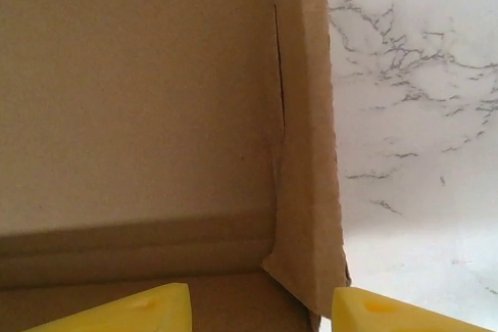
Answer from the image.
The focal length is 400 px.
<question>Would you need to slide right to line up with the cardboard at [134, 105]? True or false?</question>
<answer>False.</answer>
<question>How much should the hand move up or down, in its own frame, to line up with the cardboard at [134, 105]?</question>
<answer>21 mm up.</answer>
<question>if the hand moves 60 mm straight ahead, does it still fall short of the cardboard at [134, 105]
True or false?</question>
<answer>True.</answer>
